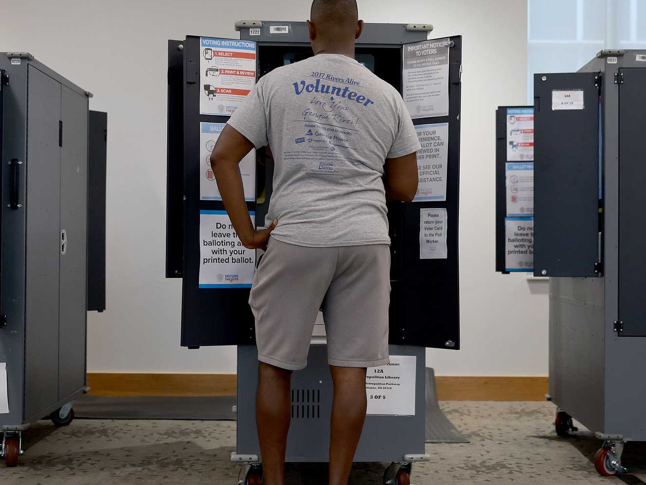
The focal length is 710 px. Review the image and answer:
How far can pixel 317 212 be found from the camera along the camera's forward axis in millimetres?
2021

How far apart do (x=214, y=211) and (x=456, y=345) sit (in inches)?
36.6

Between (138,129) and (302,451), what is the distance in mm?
2589

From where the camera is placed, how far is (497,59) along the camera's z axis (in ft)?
14.1

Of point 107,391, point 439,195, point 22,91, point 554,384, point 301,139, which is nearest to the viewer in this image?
point 301,139

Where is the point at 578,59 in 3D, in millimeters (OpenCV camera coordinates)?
(1550, -1110, 4361)

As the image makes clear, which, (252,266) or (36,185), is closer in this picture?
(252,266)

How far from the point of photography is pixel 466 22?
4330 mm

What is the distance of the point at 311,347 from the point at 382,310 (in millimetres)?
411

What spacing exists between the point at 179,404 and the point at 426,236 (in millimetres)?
2175

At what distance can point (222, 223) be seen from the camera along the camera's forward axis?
238 centimetres

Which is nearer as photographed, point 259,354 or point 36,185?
point 259,354

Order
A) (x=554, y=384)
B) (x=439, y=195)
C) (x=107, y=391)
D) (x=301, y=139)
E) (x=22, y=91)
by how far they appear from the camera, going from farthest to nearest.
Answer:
(x=107, y=391) → (x=554, y=384) → (x=22, y=91) → (x=439, y=195) → (x=301, y=139)

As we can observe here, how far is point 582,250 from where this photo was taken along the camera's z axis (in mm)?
2837

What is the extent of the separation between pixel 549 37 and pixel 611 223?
1.99 metres

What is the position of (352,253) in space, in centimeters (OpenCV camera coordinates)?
(8, 3, 204)

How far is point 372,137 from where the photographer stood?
6.81 feet

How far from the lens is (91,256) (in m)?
3.75

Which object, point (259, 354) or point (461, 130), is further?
point (461, 130)

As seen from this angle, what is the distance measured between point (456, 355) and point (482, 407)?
364 millimetres

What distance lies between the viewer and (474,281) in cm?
430

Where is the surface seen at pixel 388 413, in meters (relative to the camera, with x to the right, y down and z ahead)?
(0.23, 0.59, 2.45)

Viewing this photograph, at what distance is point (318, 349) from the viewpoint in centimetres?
243
